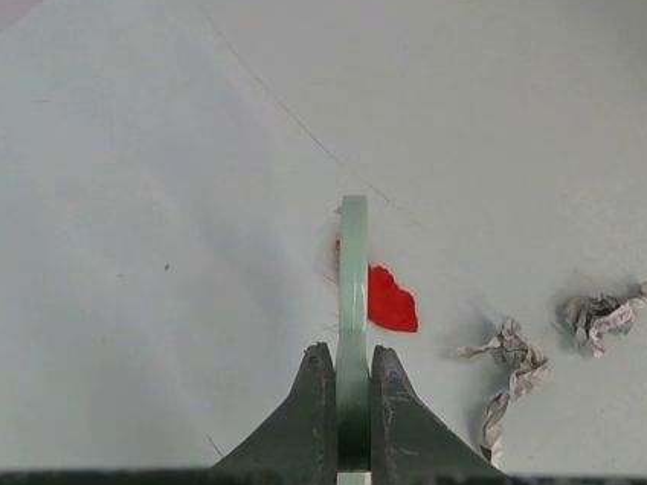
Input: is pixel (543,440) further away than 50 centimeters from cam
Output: No
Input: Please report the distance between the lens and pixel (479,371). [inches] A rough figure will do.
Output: 15 inches
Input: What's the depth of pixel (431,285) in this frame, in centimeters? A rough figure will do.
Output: 40 centimeters
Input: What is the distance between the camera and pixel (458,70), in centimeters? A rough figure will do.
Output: 43 centimeters
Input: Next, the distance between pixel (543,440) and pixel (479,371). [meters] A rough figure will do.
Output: 0.06 meters
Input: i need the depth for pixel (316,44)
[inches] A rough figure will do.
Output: 18 inches
